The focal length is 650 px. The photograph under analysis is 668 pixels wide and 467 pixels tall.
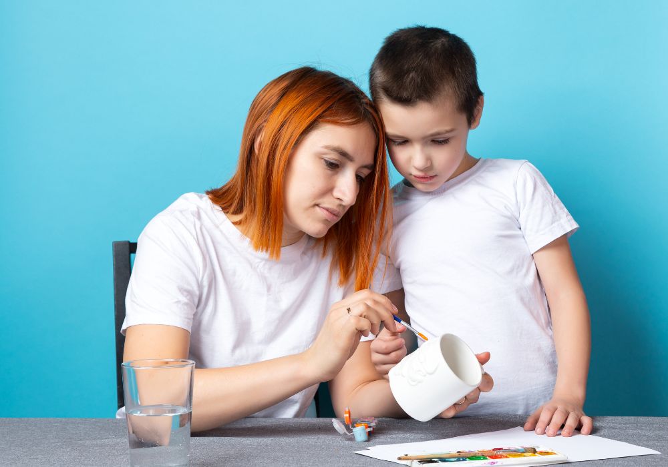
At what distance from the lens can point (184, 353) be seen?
1120 millimetres

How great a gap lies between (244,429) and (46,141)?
3.80 feet

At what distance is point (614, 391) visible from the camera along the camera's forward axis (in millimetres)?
1713

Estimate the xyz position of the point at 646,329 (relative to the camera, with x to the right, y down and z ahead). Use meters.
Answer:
(0.83, 0.25, 1.70)

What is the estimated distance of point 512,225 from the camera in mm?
1356

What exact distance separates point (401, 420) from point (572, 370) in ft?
1.22

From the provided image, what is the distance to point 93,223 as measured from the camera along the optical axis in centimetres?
179

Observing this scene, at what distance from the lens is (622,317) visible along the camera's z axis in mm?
1710

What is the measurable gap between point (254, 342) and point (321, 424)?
1.08 ft

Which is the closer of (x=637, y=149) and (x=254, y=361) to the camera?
(x=254, y=361)

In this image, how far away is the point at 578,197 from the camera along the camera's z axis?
1.73 m

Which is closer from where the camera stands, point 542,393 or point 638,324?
point 542,393

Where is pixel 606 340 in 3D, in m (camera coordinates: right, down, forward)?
(0.72, 0.28, 1.71)

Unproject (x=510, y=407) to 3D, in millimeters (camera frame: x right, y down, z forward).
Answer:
(357, 353, 1309)

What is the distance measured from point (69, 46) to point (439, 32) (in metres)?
1.05

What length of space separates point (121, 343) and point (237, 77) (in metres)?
0.78

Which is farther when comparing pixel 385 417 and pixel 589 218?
pixel 589 218

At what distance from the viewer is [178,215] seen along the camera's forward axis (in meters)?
1.26

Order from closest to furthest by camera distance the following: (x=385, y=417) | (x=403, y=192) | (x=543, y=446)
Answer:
(x=543, y=446) < (x=385, y=417) < (x=403, y=192)

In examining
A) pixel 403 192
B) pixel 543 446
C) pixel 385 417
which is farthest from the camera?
pixel 403 192

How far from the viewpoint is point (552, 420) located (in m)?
0.99

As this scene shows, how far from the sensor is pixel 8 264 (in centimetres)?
180

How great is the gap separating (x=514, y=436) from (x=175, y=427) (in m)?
0.50
